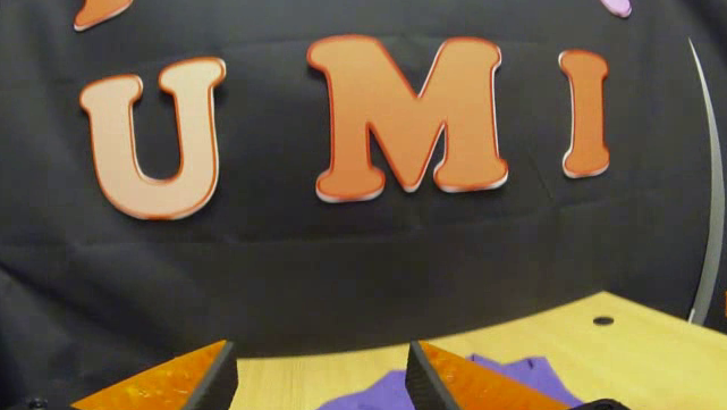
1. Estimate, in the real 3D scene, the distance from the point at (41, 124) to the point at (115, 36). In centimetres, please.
My estimate is 24.8 cm.
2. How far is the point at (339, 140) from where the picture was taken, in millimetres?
I'd estimate 603 mm.
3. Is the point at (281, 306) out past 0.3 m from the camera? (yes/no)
yes
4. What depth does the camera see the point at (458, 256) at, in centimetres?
The depth is 71.0 cm.
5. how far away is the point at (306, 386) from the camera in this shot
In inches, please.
24.1 in.
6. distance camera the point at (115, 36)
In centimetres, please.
Looks like 48.7 cm.
